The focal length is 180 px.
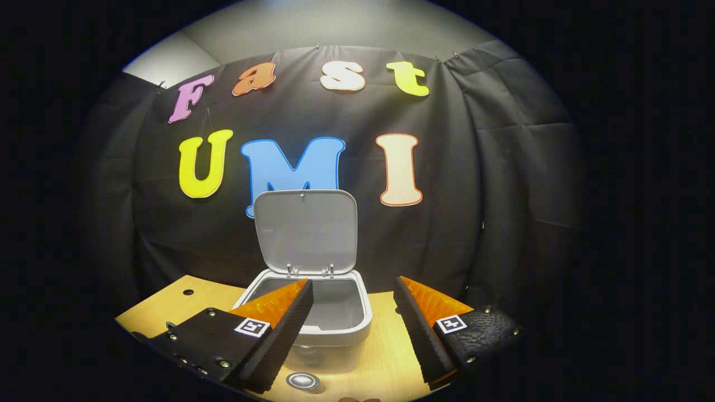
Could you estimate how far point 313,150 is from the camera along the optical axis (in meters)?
0.536

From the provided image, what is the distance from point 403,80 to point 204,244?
3.622 feet

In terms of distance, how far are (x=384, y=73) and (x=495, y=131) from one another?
0.536 metres

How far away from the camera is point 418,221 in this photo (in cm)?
63.1

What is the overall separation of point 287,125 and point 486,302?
1121 millimetres

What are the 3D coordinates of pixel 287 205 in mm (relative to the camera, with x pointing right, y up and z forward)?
(-114, 1, 301)

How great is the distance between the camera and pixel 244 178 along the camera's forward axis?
1.661 ft

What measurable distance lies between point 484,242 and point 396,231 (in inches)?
15.58

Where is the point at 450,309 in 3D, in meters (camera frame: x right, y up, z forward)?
(0.060, -0.073, 0.081)

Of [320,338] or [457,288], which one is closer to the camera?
[320,338]

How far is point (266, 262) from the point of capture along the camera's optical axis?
12.57 inches

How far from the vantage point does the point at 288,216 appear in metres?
0.307

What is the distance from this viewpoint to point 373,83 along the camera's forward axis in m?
0.550

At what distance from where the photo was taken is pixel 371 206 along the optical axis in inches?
23.66

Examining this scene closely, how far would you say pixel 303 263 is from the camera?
33.2 cm

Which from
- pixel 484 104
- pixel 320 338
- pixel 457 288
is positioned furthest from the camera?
pixel 457 288

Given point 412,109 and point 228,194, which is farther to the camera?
point 412,109

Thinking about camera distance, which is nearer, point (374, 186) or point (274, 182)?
point (274, 182)

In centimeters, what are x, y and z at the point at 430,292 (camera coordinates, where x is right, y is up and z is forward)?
(5.7, -7.2, 10.8)

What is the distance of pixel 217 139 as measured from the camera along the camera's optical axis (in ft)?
1.528

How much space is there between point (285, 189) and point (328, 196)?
276 mm

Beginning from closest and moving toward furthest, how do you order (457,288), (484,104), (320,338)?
(320,338)
(484,104)
(457,288)

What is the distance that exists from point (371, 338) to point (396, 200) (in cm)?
51.8
